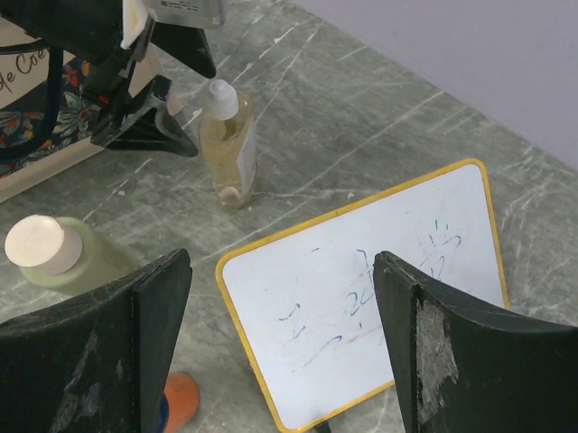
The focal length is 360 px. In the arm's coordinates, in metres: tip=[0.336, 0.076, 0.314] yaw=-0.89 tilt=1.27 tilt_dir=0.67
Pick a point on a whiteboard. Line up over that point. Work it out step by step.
Whiteboard: pixel (298, 286)
Going straight down, the gripper lands at: (283, 311)
Error right in the picture ≈ 0.014 m
Error up in the picture ≈ 0.023 m
Picture right, in the arm's axes = (cos(yaw), sin(yaw)) = (cos(-0.89), sin(-0.89)) = (0.629, -0.777)
Picture up, in the arm's axes = (-sin(yaw), cos(yaw)) = (0.777, 0.629)
Move = error right * picture right + error up * picture up = 0.014 * (0.629, -0.777) + 0.023 * (0.777, 0.629) = (0.027, 0.004) m
New position = tip + move = (0.336, 0.076) + (0.027, 0.004) = (0.363, 0.080) m
Length of the move = sqrt(0.027^2 + 0.004^2) = 0.027 m
Already lined up (within 0.02 m)? 0.027 >= 0.02, so no
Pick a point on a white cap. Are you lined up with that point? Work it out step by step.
White cap: pixel (42, 245)
Going straight down, the gripper lands at: (283, 311)
Error right in the picture ≈ -0.205 m
Error up in the picture ≈ 0.045 m
Picture right, in the arm's axes = (cos(yaw), sin(yaw)) = (cos(-0.89), sin(-0.89)) = (0.629, -0.777)
Picture up, in the arm's axes = (-sin(yaw), cos(yaw)) = (0.777, 0.629)
Move = error right * picture right + error up * picture up = -0.205 * (0.629, -0.777) + 0.045 * (0.777, 0.629) = (-0.094, 0.188) m
New position = tip + move = (0.336, 0.076) + (-0.094, 0.188) = (0.242, 0.264) m
Length of the move = sqrt((-0.094)^2 + 0.188^2) = 0.210 m
Lined up (within 0.02 m)? 0.210 >= 0.02, so no
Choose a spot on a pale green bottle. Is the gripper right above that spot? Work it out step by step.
Pale green bottle: pixel (60, 254)
Going straight down, the gripper lands at: (283, 311)
Error right in the picture ≈ -0.192 m
Error up in the picture ≈ 0.040 m
Picture right, in the arm's axes = (cos(yaw), sin(yaw)) = (cos(-0.89), sin(-0.89)) = (0.629, -0.777)
Picture up, in the arm's axes = (-sin(yaw), cos(yaw)) = (0.777, 0.629)
Move = error right * picture right + error up * picture up = -0.192 * (0.629, -0.777) + 0.040 * (0.777, 0.629) = (-0.090, 0.174) m
New position = tip + move = (0.336, 0.076) + (-0.090, 0.174) = (0.246, 0.250) m
Length of the move = sqrt((-0.090)^2 + 0.174^2) = 0.196 m
Lined up (within 0.02 m)? 0.196 >= 0.02, so no
